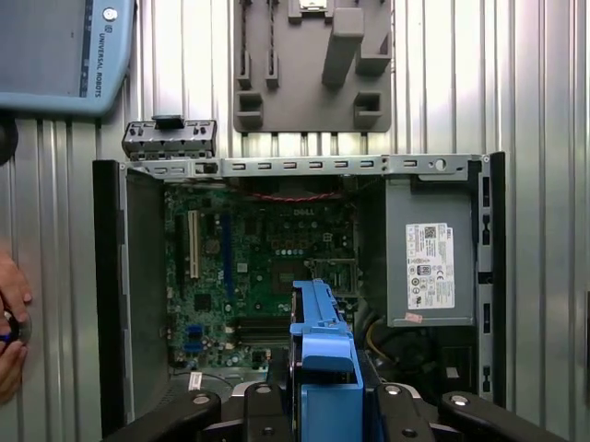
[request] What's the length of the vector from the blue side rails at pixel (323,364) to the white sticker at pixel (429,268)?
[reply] Roughly 23.0 centimetres in a straight line.
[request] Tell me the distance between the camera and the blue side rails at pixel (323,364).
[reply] 12.7 centimetres.
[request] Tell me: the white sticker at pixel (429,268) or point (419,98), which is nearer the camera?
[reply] The white sticker at pixel (429,268) is nearer the lens.
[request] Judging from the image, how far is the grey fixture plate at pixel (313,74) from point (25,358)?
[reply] Around 54.6 centimetres.
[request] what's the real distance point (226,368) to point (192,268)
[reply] 14.0 centimetres
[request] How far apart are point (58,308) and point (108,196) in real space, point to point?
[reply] Close to 27.4 centimetres.
